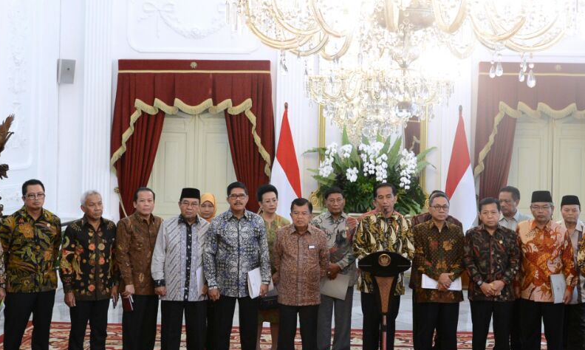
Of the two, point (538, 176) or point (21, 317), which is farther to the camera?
point (538, 176)

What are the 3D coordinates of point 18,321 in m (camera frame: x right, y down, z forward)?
(-1.75, 0.93, 5.46)

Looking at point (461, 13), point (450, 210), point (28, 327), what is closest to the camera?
point (461, 13)

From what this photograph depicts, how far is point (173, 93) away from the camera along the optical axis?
10.6 m

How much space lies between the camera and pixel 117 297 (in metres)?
5.92

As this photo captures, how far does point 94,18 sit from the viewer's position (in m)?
10.6

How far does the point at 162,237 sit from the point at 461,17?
2.42 meters

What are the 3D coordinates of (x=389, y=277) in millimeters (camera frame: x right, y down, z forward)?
(620, 654, 5502)

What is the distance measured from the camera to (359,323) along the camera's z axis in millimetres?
8119

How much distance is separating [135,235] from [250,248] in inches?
31.2

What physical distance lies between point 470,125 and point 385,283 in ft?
17.4

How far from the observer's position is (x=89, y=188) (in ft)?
34.1

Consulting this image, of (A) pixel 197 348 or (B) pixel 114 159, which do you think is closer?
(A) pixel 197 348

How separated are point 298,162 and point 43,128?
9.98 ft

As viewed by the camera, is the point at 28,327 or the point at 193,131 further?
the point at 193,131

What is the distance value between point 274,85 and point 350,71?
3.26 m

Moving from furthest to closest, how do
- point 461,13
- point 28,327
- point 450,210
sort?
point 450,210 > point 28,327 > point 461,13

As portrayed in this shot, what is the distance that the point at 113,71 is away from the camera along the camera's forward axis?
34.8 ft

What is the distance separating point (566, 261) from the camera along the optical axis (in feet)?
19.1

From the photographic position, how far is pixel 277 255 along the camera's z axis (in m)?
6.05

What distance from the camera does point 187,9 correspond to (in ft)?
34.9

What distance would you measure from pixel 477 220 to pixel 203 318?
15.9 feet

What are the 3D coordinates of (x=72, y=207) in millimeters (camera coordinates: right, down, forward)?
(-2724, 406, 10624)
